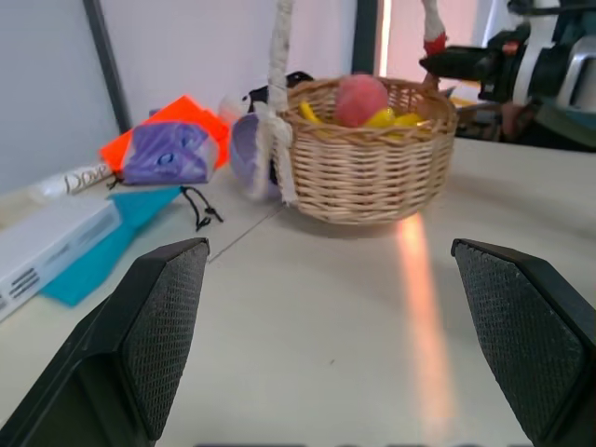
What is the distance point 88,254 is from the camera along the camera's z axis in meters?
0.387

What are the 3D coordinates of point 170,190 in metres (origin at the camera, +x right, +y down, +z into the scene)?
(-0.158, -0.043, 0.456)

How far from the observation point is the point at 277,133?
0.349 m

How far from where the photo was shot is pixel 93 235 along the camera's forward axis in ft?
1.304

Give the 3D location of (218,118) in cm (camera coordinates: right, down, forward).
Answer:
(-15.1, -20.1, 69.5)

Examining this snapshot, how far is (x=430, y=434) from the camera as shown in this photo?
219 millimetres

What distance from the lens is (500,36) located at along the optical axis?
352mm

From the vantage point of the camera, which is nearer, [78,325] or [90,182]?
[78,325]

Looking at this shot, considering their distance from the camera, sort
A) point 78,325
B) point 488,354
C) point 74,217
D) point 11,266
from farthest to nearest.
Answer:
point 74,217
point 11,266
point 488,354
point 78,325

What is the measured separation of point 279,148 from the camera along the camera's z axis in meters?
0.360

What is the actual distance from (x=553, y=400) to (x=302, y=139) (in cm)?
30.5

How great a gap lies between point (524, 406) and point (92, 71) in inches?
39.01

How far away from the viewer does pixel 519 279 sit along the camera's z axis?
0.245 feet

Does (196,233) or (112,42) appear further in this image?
(112,42)

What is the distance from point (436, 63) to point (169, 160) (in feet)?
1.226

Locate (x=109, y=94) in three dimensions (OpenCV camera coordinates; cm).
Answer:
(-44.8, -31.1, 86.6)

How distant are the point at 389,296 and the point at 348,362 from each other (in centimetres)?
8.3

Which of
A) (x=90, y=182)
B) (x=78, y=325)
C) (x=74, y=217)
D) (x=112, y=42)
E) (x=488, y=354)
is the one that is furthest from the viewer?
(x=112, y=42)

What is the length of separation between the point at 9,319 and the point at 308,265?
274mm

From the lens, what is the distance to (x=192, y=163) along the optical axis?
1.754 feet

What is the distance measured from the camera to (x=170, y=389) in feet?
0.245

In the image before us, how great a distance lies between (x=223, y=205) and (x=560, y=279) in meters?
0.448
